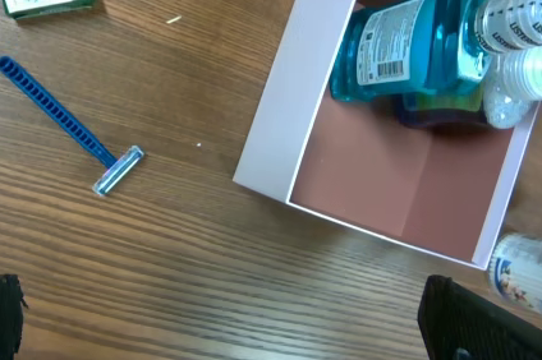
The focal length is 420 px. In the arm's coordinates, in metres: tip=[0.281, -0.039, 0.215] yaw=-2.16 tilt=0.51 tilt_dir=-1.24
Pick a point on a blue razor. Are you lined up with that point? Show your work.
Blue razor: pixel (118, 166)
Going straight down, the gripper lands at: (123, 179)
Gap right in the picture: about -0.004 m
Gap up in the picture: about 0.009 m
Picture right, in the arm's axes = (cos(yaw), sin(yaw)) = (cos(-2.16), sin(-2.16)) = (-0.556, -0.831)
Picture up, in the arm's axes = (-sin(yaw), cos(yaw)) = (0.831, -0.556)
Move = gap right * picture right + gap up * picture up = -0.004 * (-0.556, -0.831) + 0.009 * (0.831, -0.556) = (0.010, -0.002) m
Goal = tip + move = (0.281, -0.039) + (0.010, -0.002) = (0.291, -0.041) m
Length of the move = sqrt(0.010^2 + (-0.002)^2) = 0.010 m
Lined up (within 0.02 m)? 0.010 < 0.02, so yes
